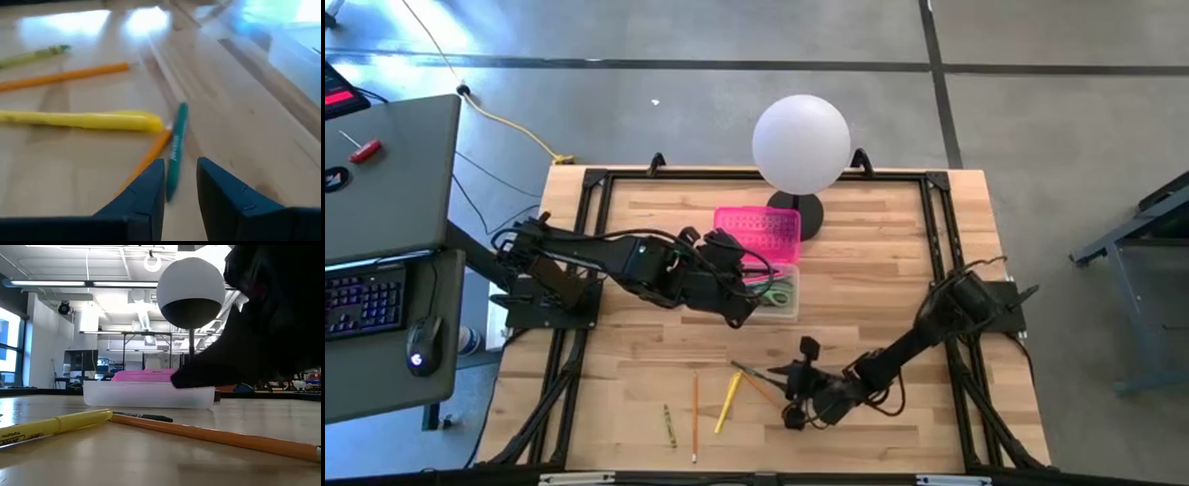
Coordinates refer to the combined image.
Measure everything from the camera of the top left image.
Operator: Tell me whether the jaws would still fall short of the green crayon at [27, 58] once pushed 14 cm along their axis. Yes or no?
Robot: yes
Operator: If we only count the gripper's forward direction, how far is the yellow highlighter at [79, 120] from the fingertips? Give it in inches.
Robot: Roughly 2.9 in.
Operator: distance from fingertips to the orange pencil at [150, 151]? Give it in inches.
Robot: I estimate 2.2 in.
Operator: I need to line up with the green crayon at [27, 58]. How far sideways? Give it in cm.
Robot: From here, 16.1 cm to the left.
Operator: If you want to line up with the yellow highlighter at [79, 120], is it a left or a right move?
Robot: Pretty sure it's left.
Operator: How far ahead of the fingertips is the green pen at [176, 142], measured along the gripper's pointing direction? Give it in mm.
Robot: That'd be 56 mm.
